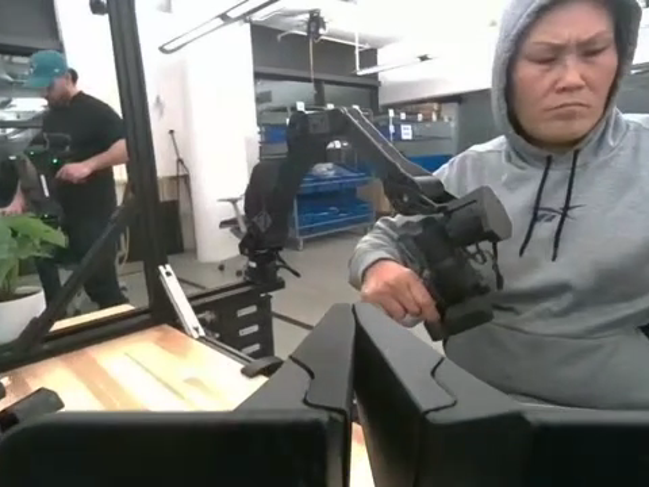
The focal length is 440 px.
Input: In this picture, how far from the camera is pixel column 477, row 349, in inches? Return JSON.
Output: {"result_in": 28}
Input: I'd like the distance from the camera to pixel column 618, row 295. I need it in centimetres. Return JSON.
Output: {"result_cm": 61}
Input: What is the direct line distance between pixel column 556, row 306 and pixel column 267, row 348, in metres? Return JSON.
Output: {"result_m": 0.55}
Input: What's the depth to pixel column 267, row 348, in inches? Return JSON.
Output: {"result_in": 36}
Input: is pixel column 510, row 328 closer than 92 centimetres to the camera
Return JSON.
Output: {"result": true}
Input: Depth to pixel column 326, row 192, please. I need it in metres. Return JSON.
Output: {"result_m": 4.83}
